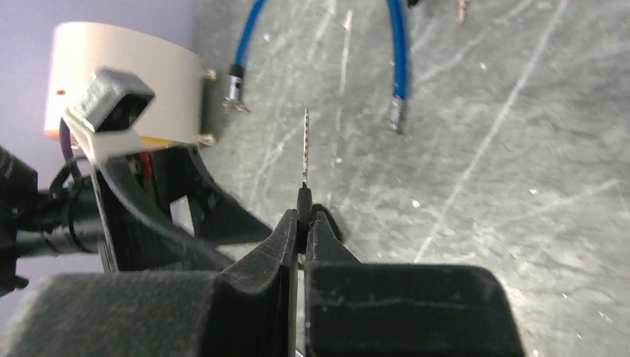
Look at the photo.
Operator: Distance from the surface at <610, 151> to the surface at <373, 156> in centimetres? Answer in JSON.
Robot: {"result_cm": 19.1}
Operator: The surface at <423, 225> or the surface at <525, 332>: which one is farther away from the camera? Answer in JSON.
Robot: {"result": "surface at <423, 225>"}
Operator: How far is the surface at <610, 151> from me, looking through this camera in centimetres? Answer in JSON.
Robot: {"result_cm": 20.4}
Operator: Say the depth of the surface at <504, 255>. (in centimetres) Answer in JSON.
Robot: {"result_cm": 24.7}
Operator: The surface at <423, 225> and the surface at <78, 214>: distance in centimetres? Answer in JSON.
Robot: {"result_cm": 28.5}
